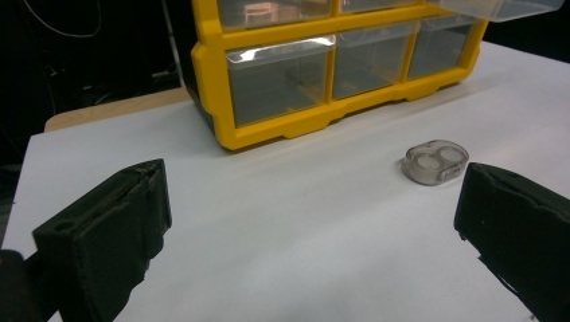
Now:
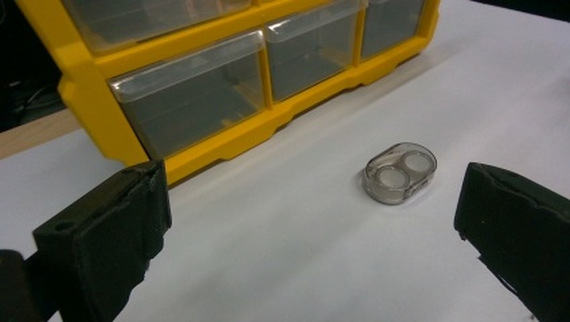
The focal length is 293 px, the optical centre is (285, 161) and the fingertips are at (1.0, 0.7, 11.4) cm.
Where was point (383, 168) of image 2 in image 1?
[421, 155]
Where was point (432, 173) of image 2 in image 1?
[463, 163]
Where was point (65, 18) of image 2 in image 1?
[214, 1]
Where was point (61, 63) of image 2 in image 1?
[202, 31]
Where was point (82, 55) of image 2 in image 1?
[217, 29]
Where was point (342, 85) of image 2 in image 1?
[388, 96]
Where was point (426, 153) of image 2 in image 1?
[459, 149]
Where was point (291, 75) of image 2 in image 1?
[346, 82]
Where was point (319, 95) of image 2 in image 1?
[369, 101]
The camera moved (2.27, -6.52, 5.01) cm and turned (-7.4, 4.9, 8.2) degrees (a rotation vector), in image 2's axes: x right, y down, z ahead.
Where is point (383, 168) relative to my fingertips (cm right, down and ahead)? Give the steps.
Match in image 1: (421, 155)
Lens distortion: small
Corrected for the turn = (421, 155) rotated by (7.4, -4.9, -8.2) degrees = (389, 101)
Shift in y = 101 - 168 = -67 px
Pixels from centre = 101 - 161 = -60 px
Depth = (focal length × move down - pixels from centre × move ahead) / shift = (293 × (-6.52) - (-60) × 5.01) / (-67) = (-1910.36 - (-300.6)) / (-67) = -1609.76 / (-67) = 24.0 cm
Right of the camera = (x - centre x) × depth / focal length = (383 - 285) × 24.0 / 293 = 8.0 cm
Down from the camera = (y - centre y) × depth / focal length = (168 - 161) × 24.0 / 293 = 0.6 cm
Offset = (right, down, depth) - fingertips = (8.0, 0.6, 24.0) - (1.0, 0.7, 11.4) = (7.0, -0.1, 12.6) cm
Between the fingers? no
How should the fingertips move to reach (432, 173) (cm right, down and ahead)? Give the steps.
Match in image 1: (463, 163)
Lens distortion: small
Corrected for the turn = (463, 163) rotated by (7.4, -4.9, -8.2) degrees = (428, 103)
Shift in y = 103 - 173 = -70 px
Pixels from centre = 103 - 161 = -58 px
Depth = (focal length × move down - pixels from centre × move ahead) / shift = (293 × (-6.52) - (-58) × 5.01) / (-70) = (-1910.36 - (-290.58)) / (-70) = -1619.78 / (-70) = 23.1 cm
Right of the camera = (x - centre x) × depth / focal length = (432 - 285) × 23.1 / 293 = 11.6 cm
Down from the camera = (y - centre y) × depth / focal length = (173 - 161) × 23.1 / 293 = 0.9 cm
Offset = (right, down, depth) - fingertips = (11.6, 0.9, 23.1) - (1.0, 0.7, 11.4) = (10.6, 0.2, 11.7) cm
Between the fingers? no
